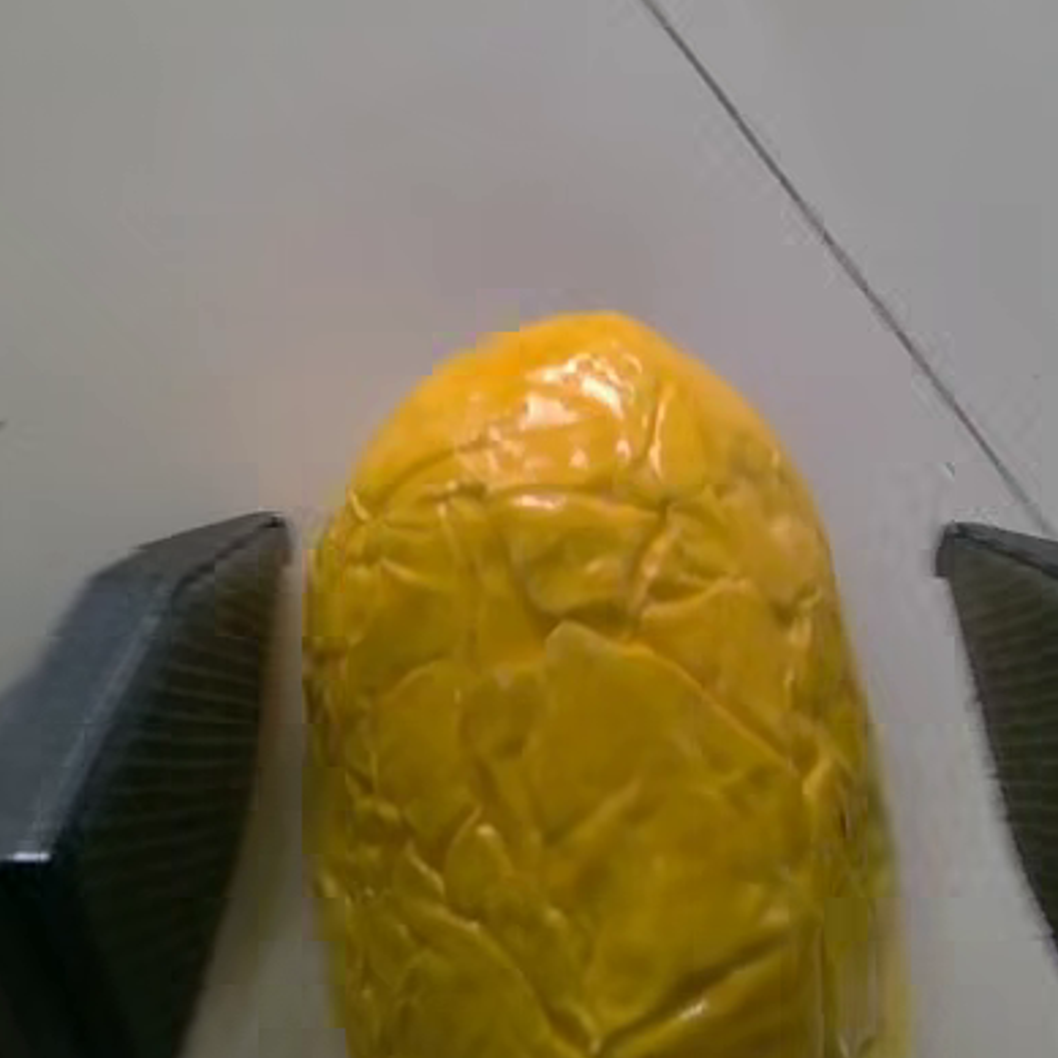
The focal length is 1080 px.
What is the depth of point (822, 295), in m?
0.167
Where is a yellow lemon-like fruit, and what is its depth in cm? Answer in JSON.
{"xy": [602, 830], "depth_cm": 7.0}
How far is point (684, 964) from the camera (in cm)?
6.7
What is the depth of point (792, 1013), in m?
0.069
